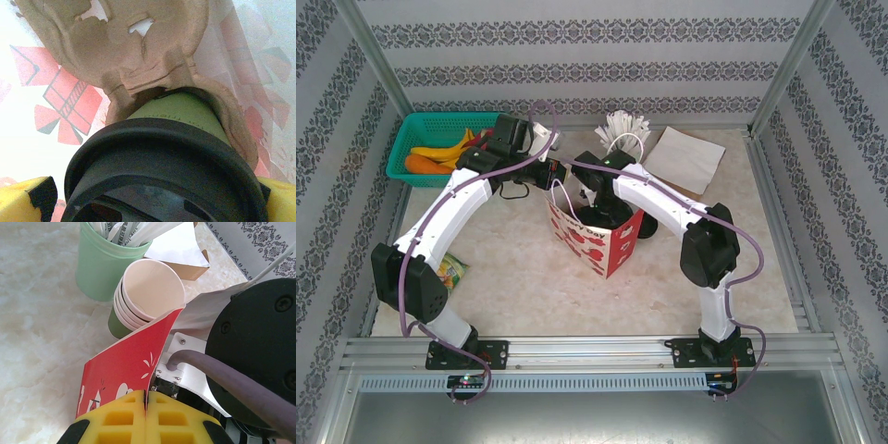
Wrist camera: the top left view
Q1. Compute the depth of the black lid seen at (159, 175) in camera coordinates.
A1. 65 millimeters

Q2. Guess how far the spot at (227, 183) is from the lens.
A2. 75 millimeters

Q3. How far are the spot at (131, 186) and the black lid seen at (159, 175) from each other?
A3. 12 millimeters

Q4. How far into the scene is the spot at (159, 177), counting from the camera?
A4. 65 millimeters

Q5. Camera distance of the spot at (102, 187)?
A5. 70 millimeters

